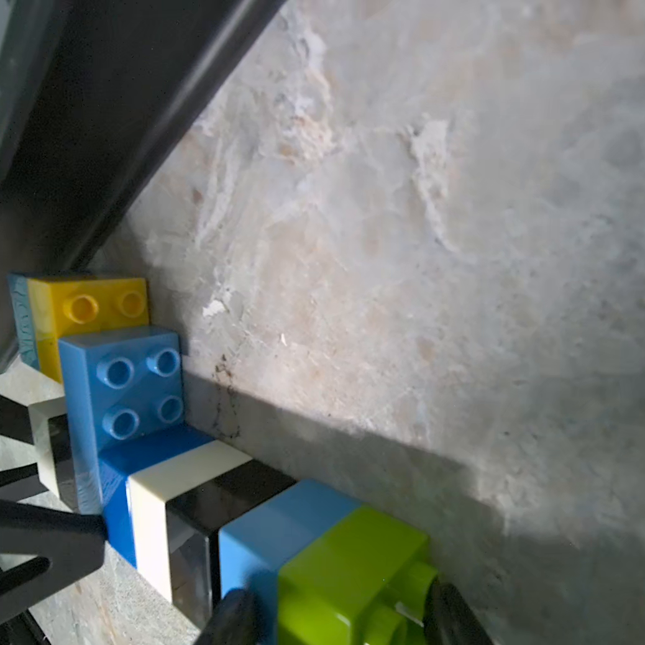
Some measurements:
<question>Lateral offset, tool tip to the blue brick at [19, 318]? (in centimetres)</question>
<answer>Estimate: 12.1 cm left.</answer>
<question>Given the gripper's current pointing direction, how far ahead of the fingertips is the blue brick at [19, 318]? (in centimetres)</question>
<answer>8.7 cm forward.</answer>
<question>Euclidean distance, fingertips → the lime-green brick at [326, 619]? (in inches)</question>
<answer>0.5 in, roughly.</answer>
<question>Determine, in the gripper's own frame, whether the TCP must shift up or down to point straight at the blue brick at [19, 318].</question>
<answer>You'd move up.</answer>
